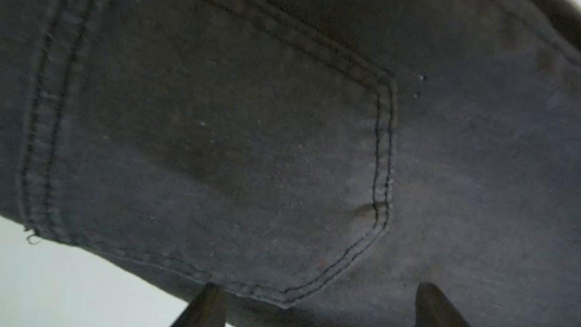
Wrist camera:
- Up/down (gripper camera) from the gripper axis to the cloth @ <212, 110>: Up.
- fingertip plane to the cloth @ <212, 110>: 4 centimeters.
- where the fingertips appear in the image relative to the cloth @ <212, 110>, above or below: Below.
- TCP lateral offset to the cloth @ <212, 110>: Left by 4 centimeters.
